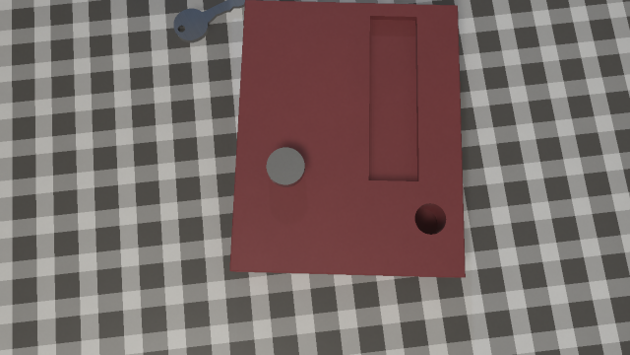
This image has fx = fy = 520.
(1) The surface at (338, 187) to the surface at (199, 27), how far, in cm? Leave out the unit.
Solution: 11.9
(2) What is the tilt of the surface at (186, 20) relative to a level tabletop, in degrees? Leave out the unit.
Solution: 1
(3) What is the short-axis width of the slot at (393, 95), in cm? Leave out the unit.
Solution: 2.4
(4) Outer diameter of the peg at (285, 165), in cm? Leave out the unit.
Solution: 1.8
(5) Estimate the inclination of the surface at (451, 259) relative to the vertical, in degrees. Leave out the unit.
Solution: 90
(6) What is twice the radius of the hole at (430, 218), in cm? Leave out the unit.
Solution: 1.5
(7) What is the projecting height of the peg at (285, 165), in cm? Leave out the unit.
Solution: 0.7
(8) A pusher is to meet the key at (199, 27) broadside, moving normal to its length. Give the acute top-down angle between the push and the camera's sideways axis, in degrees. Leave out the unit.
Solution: 70
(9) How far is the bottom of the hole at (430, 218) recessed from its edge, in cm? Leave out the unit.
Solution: 1.8
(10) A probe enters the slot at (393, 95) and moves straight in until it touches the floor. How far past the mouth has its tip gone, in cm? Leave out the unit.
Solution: 0.4
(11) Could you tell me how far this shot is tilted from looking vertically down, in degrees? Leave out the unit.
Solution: 11
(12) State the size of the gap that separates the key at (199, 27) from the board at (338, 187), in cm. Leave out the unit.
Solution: 0.7
